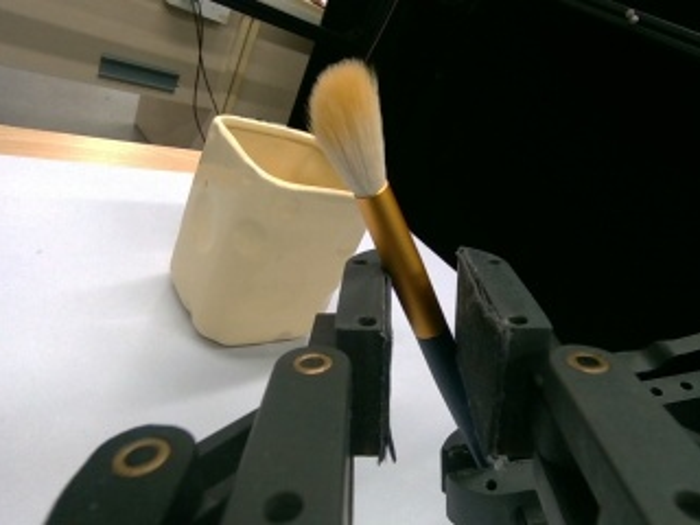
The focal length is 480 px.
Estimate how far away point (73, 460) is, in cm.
18.5
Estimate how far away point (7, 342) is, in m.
0.215
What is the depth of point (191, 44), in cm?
137.9
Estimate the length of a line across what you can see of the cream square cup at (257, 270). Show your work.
True span ≈ 13.5 cm
Edge pixels: (234, 345), (301, 132)
Apparent span = sqrt((301 - 234)^2 + (345 - 132)^2) = 223 px
